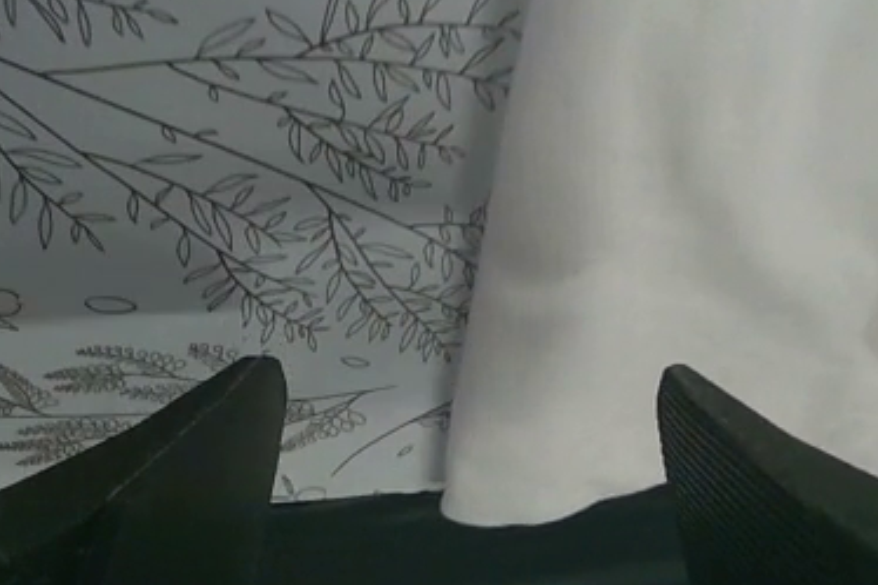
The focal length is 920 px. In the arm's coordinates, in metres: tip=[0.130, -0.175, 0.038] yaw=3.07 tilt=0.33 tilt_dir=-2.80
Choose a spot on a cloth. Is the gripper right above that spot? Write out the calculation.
Cloth: at (867, 64)
Spot straight below the gripper: (419, 272)
Offset right in the image: about 0.082 m
Offset up in the image: about 0.031 m
Image right, in the arm's axes = (cos(yaw), sin(yaw)) = (cos(3.07), sin(3.07)) = (-0.997, 0.072)
Image up, in the arm's axes = (-sin(yaw), cos(yaw)) = (-0.072, -0.997)
Move = offset right * image right + offset up * image up = 0.082 * (-0.997, 0.072) + 0.031 * (-0.072, -0.997) = (-0.084, -0.025) m
Target = tip + move = (0.130, -0.175) + (-0.084, -0.025) = (0.046, -0.200) m
Length of the move = sqrt((-0.084)^2 + (-0.025)^2) = 0.088 m
Lined up (within 0.02 m)? 0.088 >= 0.02, so no
